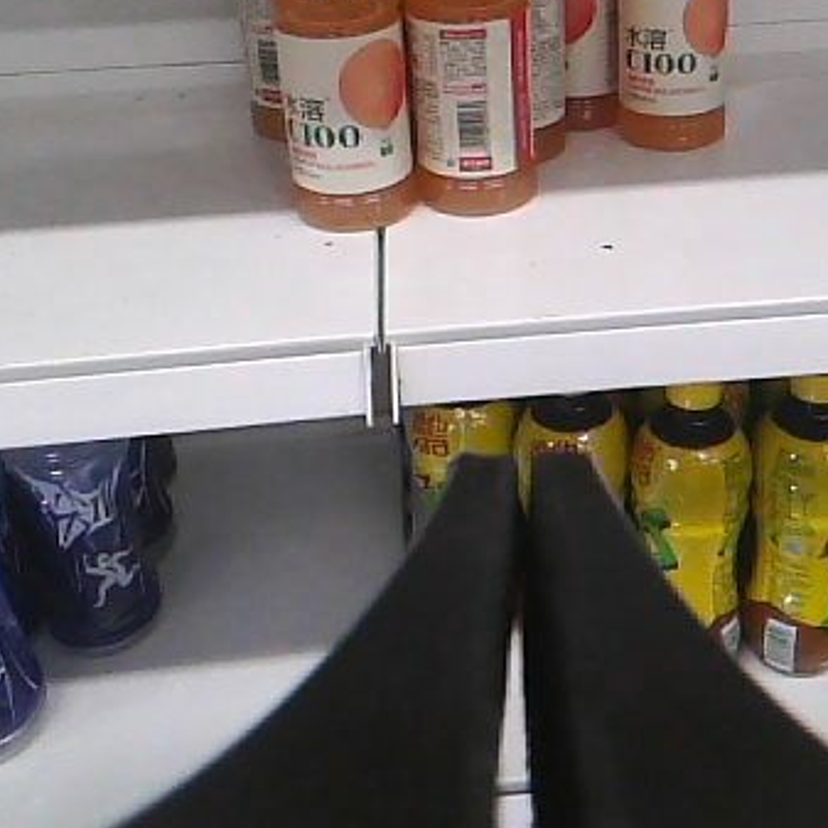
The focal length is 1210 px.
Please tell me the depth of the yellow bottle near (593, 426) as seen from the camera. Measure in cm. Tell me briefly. Looks like 68.0 cm.
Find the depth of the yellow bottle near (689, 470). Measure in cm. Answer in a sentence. Its depth is about 66.2 cm.
